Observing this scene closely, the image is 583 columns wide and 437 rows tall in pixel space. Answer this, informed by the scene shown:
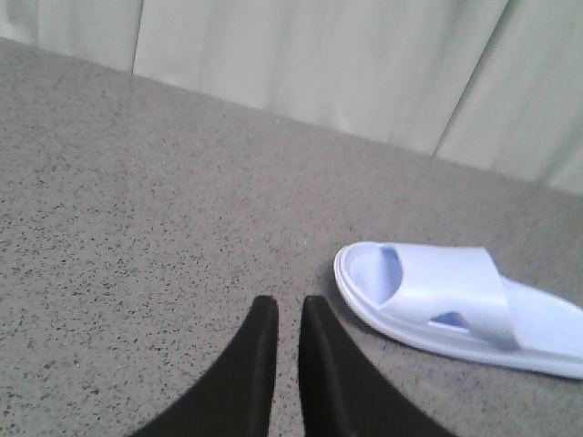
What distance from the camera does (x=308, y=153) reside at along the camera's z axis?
556 mm

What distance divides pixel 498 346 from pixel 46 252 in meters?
0.333

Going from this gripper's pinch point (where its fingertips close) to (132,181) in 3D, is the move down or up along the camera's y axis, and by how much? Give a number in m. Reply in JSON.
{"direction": "up", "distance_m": 0.050}

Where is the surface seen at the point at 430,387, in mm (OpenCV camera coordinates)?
(97, 132, 319)

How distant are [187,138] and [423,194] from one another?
29.1 cm

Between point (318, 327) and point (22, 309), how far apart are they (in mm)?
253

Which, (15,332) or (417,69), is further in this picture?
(417,69)

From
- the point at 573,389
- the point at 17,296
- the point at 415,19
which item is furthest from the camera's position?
the point at 415,19

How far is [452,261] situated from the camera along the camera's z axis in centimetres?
36.1

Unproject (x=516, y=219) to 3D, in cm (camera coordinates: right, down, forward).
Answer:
(28.6, 2.5, 57.7)

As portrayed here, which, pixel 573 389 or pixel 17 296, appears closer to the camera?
pixel 17 296

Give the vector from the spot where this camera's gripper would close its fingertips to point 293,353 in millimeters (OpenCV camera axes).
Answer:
(2, 72, 193)

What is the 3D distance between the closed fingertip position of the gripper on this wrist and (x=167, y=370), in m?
0.187

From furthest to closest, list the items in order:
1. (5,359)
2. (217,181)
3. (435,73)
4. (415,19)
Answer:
(435,73) > (415,19) > (217,181) > (5,359)

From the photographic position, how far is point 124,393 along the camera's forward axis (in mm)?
255

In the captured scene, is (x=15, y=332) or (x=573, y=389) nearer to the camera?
(x=15, y=332)

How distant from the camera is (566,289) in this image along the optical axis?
0.477 metres

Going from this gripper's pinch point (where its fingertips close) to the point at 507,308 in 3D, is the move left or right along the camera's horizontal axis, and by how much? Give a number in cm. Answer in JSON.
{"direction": "right", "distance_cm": 15.3}

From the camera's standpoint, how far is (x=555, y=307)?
380 millimetres

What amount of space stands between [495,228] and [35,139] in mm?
503

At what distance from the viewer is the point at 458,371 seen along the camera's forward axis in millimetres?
338

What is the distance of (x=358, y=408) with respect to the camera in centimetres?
6.8

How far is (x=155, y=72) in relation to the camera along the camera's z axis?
601 mm

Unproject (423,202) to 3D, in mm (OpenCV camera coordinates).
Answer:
(157, 3, 540)

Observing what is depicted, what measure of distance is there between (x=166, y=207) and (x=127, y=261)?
75mm

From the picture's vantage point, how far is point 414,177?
0.590 m

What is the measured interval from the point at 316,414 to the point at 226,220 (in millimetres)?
329
